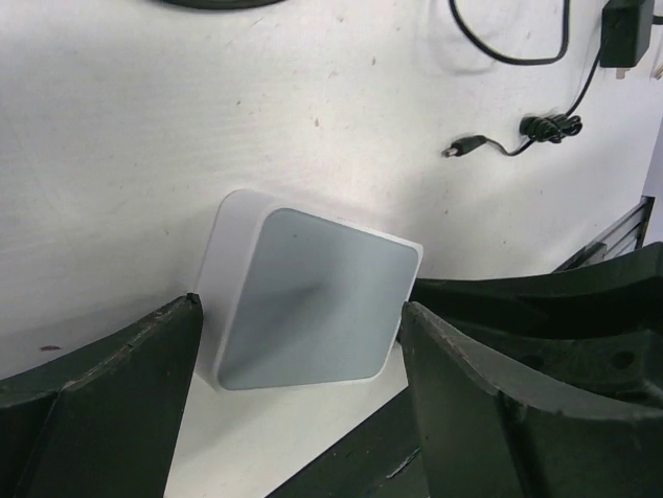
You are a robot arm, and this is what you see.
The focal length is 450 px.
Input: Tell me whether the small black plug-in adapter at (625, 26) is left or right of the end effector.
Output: Right
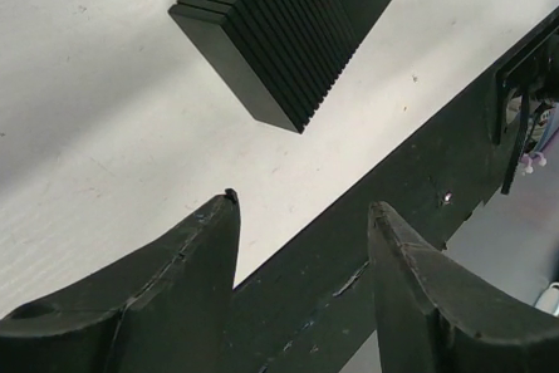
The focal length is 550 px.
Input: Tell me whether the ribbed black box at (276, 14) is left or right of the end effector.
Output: Left
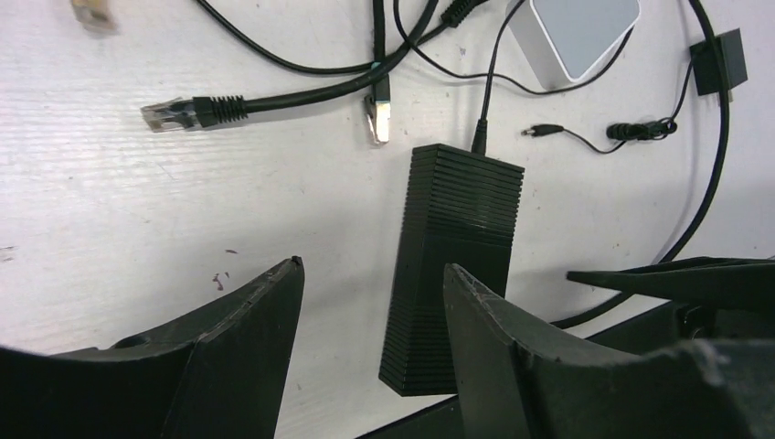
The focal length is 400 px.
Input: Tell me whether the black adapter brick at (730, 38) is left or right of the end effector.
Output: Right
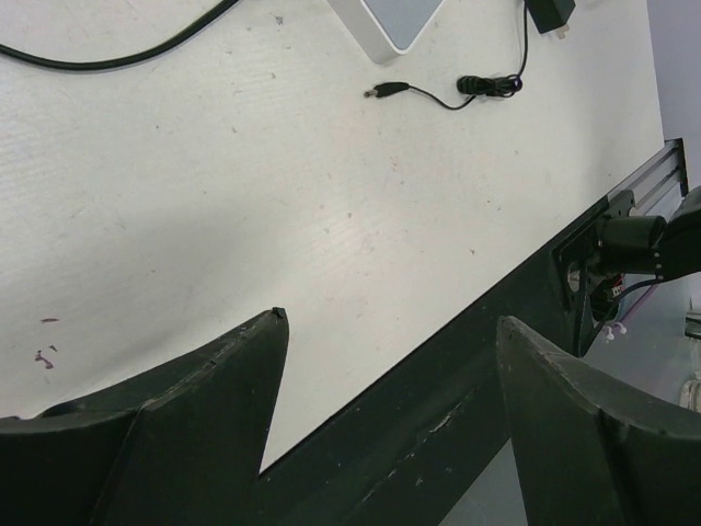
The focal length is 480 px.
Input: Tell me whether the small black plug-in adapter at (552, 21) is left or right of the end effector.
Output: Right
